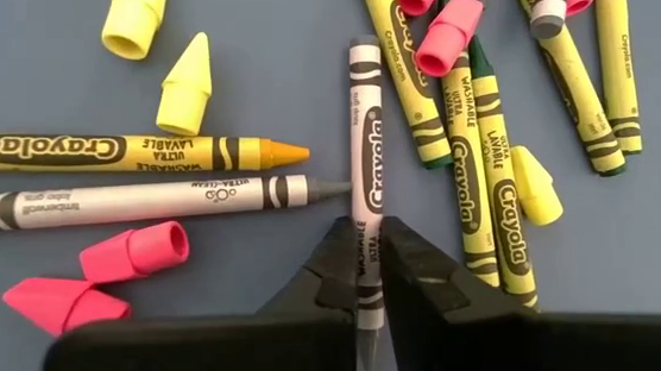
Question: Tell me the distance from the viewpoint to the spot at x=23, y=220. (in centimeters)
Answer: 8.6 cm

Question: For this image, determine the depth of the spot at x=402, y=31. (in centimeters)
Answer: 10.6 cm

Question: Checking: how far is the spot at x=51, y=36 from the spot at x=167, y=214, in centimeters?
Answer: 5.1 cm

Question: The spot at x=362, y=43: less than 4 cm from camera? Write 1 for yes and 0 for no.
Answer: 0

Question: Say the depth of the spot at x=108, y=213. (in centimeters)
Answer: 9.1 cm

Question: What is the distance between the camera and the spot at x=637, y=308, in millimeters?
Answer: 135 mm

